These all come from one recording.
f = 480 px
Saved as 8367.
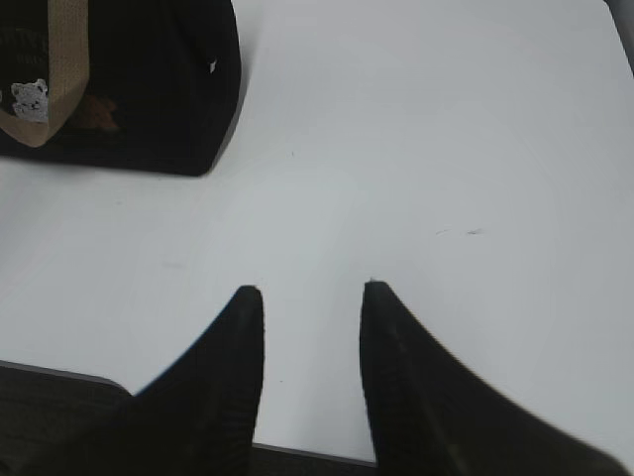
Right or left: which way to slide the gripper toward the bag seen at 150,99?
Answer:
left
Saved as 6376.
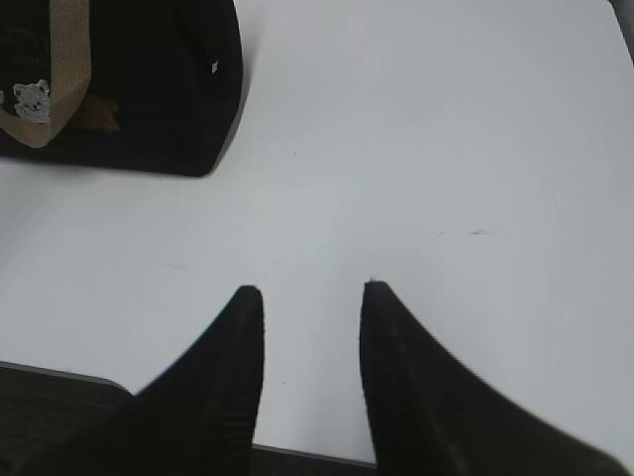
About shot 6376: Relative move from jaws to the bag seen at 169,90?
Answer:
left: 10.4 centimeters, then up: 1.0 centimeters, then forward: 28.1 centimeters
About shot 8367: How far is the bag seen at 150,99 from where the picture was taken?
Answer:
37.7 centimeters
